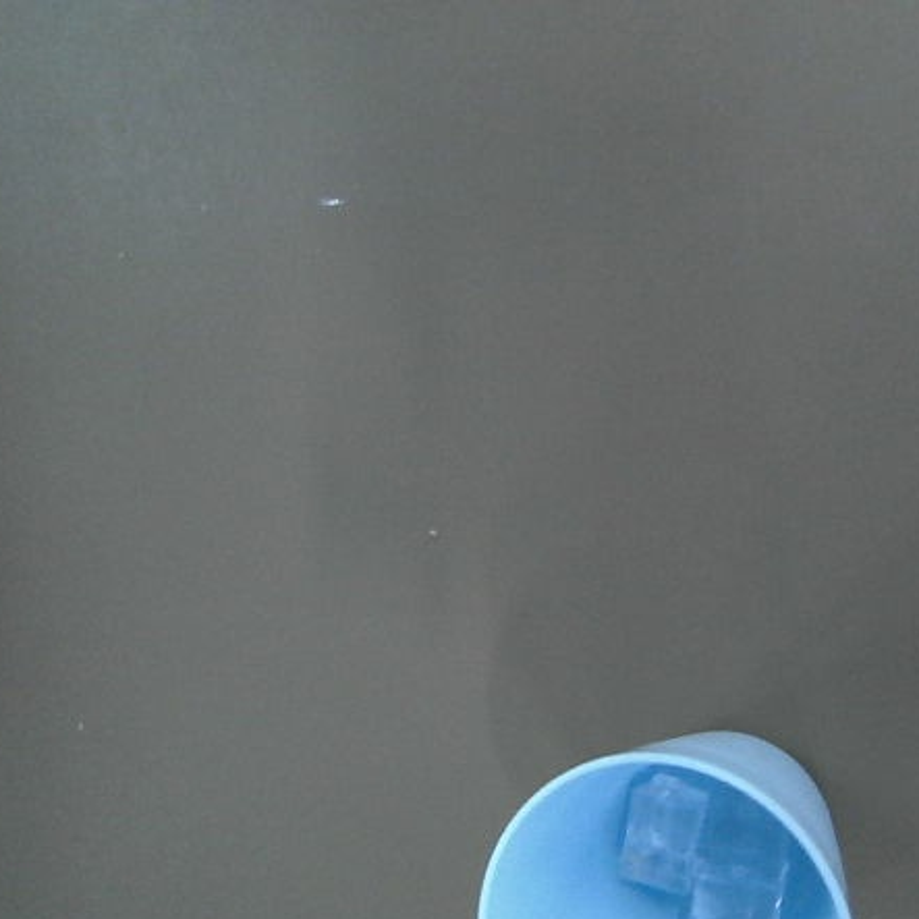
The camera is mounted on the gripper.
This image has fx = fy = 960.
max dimension of the ice @ x=666, y=808 (centimetres)	3
distance from camera to the ice @ x=666, y=808 (centimetres)	27
width across the ice @ x=666, y=808 (centimetres)	2
